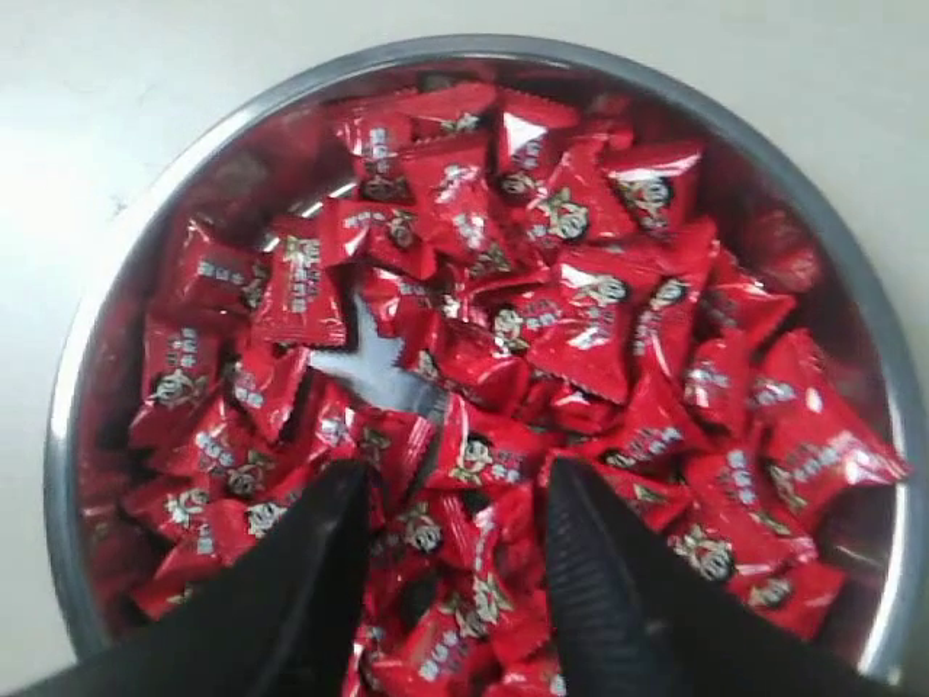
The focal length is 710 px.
<question>Along the gripper's forward direction, how far do the fingertips have left to the steel bowl at (269, 160)? Report lengths in inches. Leave out the unit.</question>
<answer>5.2</answer>
<question>Compute the lateral displacement of the steel bowl at (269, 160) from the center of the fingertips. Report lengths in inches.</question>
<answer>left: 2.4</answer>
